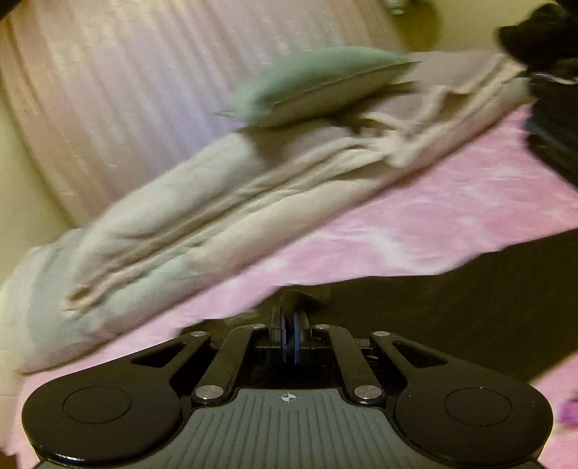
Quick one: depth of the spot at pixel (324, 284)? -> Approx. 367 mm
Which is closer to where the photo was taken from, the spot at pixel (244, 337) or the spot at pixel (73, 286)? -> The spot at pixel (244, 337)
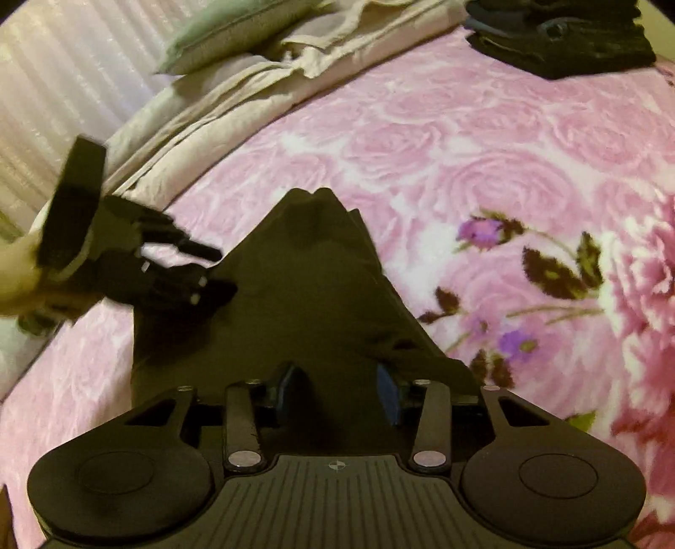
Quick one: depth of the spot at pixel (540, 310)? -> Approx. 159 mm
Which is closer to where the photo was taken from, the spot at pixel (318, 243) or the spot at pixel (563, 512)? -> The spot at pixel (563, 512)
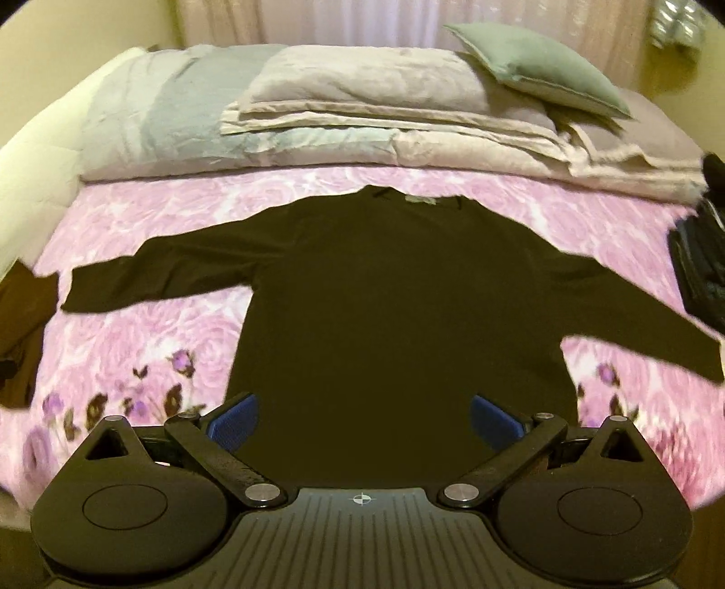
Quick one: depth of the spot at pixel (642, 392)? -> Approx. 379 mm
Which is closer to where the photo was taken from, the spot at pixel (166, 131) or the spot at pixel (415, 446)? -> The spot at pixel (415, 446)
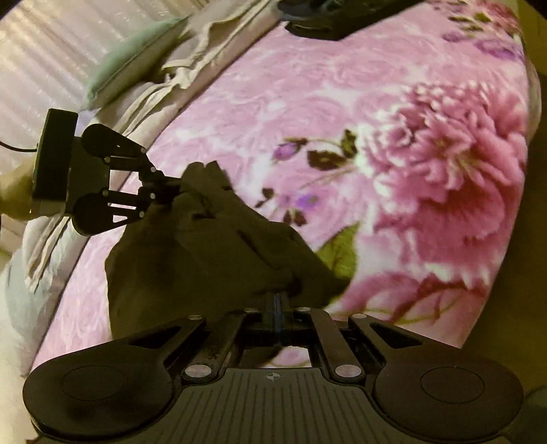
Quick one: depth of the spot at pixel (163, 55)? -> Approx. 573 mm
Which is closer to where the photo was taken from, the spot at pixel (425, 62) or the spot at pixel (319, 51)? -> The spot at pixel (425, 62)
